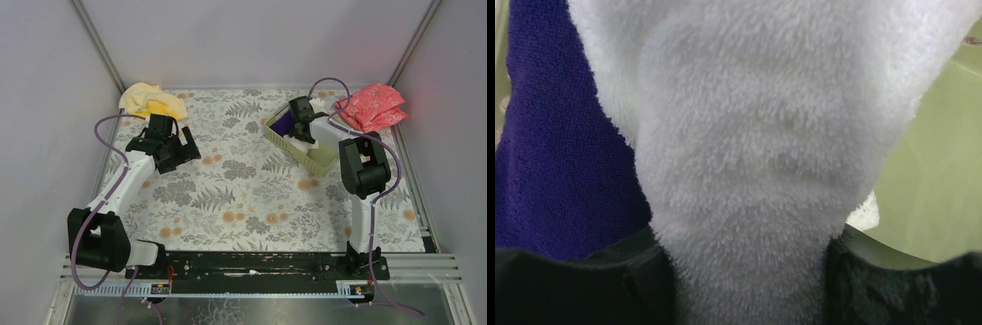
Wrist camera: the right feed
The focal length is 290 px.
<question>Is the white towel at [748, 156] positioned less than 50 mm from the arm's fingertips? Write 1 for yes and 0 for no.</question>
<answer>0</answer>
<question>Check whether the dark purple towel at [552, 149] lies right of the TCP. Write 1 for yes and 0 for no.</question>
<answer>0</answer>
